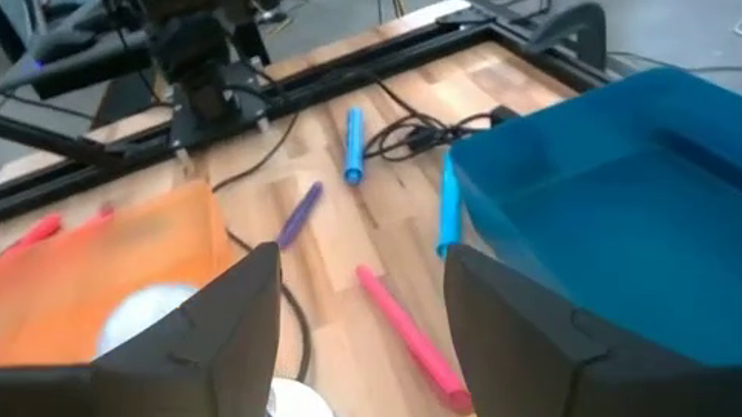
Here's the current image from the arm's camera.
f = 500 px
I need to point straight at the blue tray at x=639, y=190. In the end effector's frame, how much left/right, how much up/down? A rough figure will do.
0.23 m to the right; 0.08 m down
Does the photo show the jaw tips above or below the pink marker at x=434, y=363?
Above
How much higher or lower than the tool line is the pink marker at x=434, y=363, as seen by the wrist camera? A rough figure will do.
0.15 m down
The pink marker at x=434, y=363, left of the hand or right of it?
Right
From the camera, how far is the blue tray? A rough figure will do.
0.37 m
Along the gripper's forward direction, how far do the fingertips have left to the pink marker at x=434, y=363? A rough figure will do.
0.15 m
